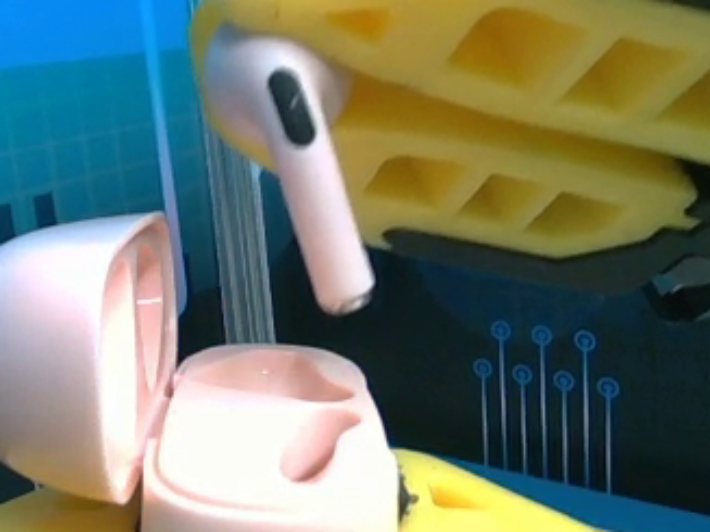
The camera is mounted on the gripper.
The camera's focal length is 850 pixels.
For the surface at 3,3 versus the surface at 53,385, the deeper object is the surface at 3,3.
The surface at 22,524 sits 0.071 meters from the camera.
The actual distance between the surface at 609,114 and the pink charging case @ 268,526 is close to 0.056 meters.
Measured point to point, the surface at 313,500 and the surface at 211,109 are 0.043 meters apart.
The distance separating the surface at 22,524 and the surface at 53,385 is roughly 0.016 meters.
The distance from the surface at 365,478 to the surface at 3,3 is 0.669 meters.
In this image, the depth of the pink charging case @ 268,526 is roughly 0.059 meters.
